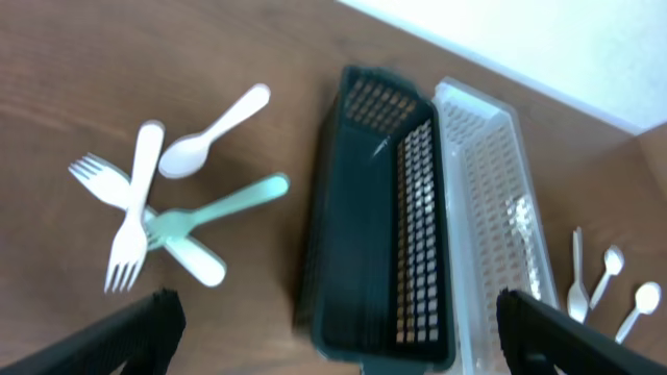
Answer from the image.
- How far must I translate sideways so my jaws align with the white basket located at (498, 253)? Round it. Say it as you would aloud.
- Eight inches to the right.
- Which way is the dark basket located at (373, 308), left or right of the gripper jaws?
- Right.
- Estimate the distance between the camera and the mint-green plastic fork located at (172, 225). Round it. Say it as you would aloud.
- Twelve inches.
